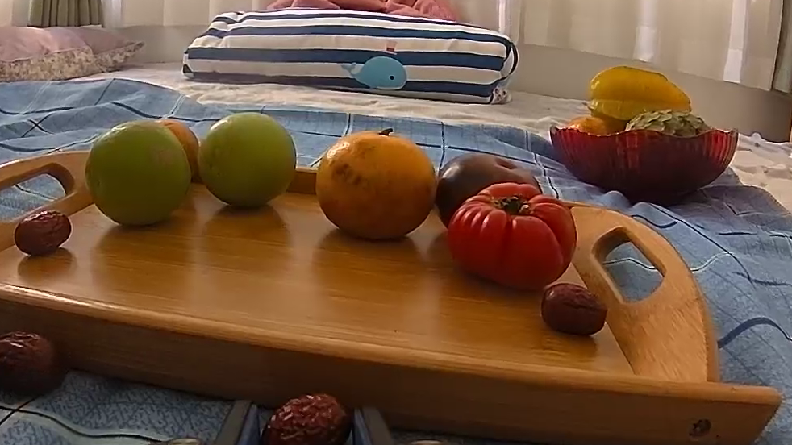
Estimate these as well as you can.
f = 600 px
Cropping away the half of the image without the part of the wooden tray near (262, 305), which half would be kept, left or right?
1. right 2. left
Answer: 2. left
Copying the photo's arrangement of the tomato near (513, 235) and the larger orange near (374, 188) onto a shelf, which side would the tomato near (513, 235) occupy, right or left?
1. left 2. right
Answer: 2. right
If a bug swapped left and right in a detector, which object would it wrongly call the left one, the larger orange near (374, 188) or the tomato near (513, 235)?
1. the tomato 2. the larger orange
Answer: 1. the tomato
